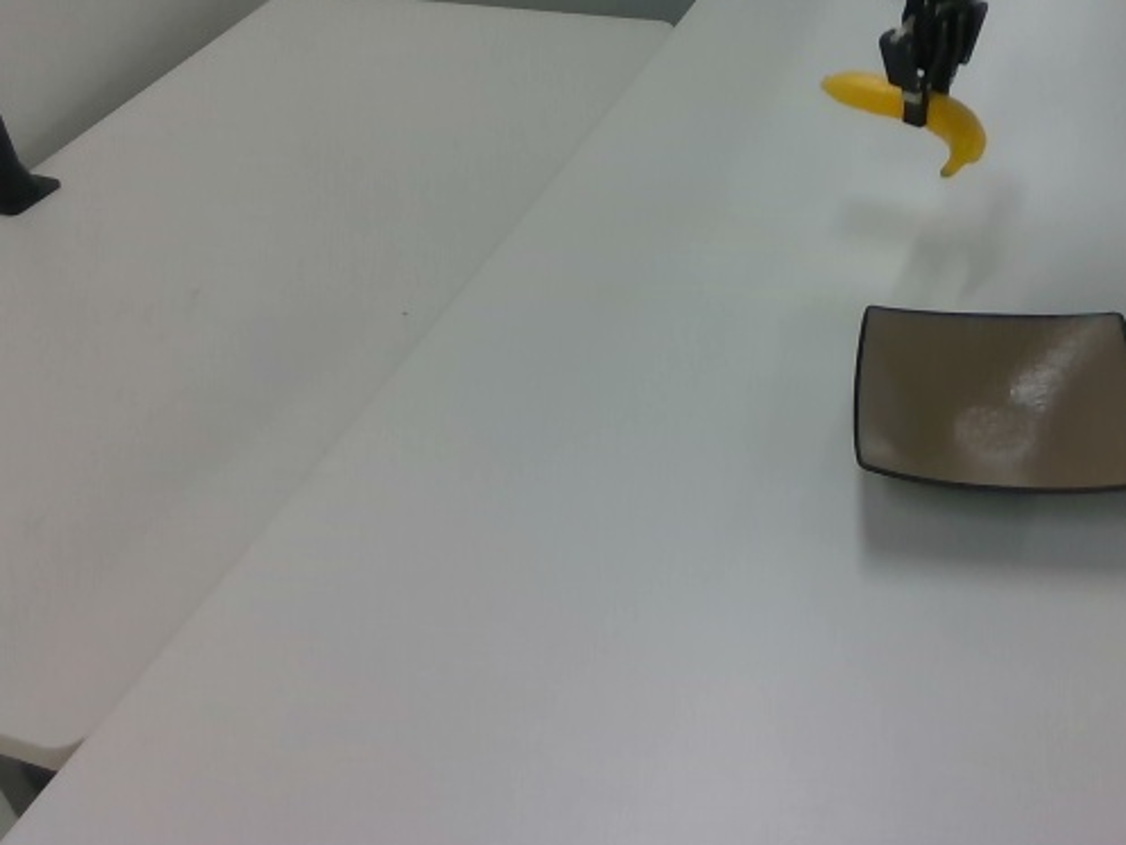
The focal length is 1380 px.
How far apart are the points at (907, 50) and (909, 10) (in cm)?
3.8
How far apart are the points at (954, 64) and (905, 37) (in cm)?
8.8
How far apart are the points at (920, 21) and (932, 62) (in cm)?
4.4
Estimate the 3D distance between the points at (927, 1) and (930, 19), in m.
0.021
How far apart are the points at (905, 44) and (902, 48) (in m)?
0.004
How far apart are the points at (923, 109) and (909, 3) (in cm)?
10.5
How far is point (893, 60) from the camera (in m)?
1.225
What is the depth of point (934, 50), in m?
1.232
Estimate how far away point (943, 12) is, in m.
1.227
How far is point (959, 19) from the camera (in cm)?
123.5
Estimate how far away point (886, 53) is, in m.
1.221
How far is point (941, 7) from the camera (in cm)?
122.2
